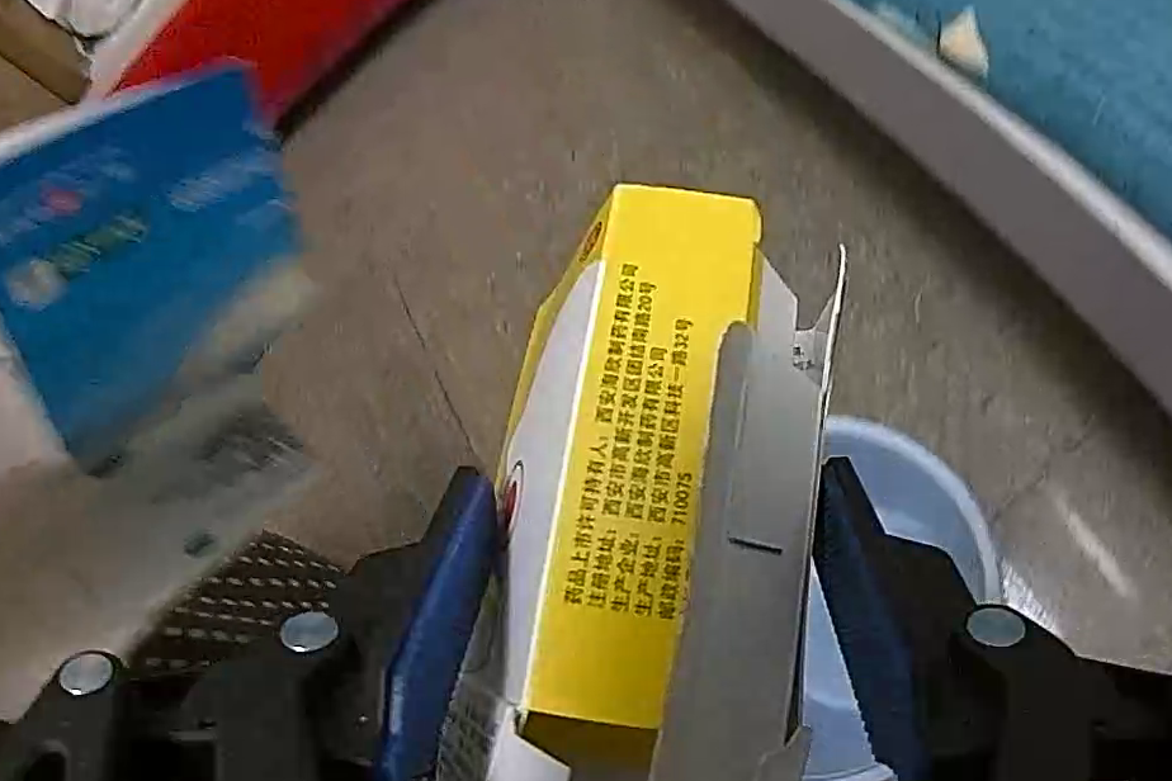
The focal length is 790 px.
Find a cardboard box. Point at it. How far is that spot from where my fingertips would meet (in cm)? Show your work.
Where the fingertips would meet: pixel (660, 498), depth: about 12.9 cm
Cardboard box: pixel (665, 425), depth: about 9.8 cm
Forward = object depth - fingertip depth = 9.8 - 12.9 = -3.1 cm
Right of the fingertips: about 0.0 cm
Down from the fingertips: about -1.9 cm
Distance = sqrt(forward^2 + right^2 + down^2) = sqrt((-3.1)^2 + 0.0^2 + (-1.9)^2) = 3.6 cm
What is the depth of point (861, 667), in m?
0.082
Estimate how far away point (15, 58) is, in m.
0.899
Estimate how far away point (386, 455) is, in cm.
95.6
